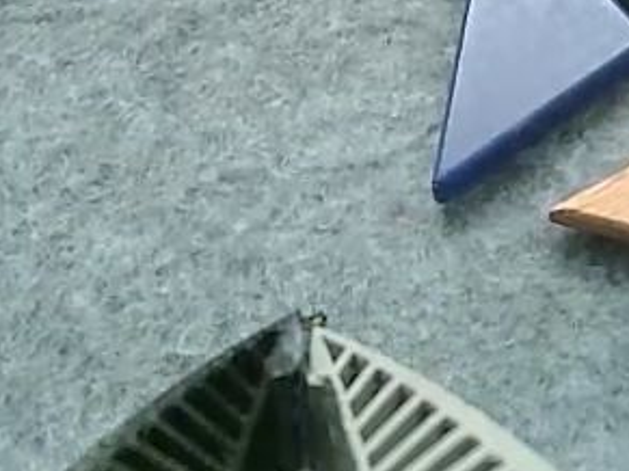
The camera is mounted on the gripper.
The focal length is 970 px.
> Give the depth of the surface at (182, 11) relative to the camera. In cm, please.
~20.5 cm
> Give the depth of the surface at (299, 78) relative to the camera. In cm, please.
~19.2 cm
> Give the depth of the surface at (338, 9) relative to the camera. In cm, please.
~19.4 cm
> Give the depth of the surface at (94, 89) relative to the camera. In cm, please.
~20.6 cm
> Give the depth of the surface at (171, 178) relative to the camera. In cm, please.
~19.4 cm
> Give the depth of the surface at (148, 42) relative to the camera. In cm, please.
~20.6 cm
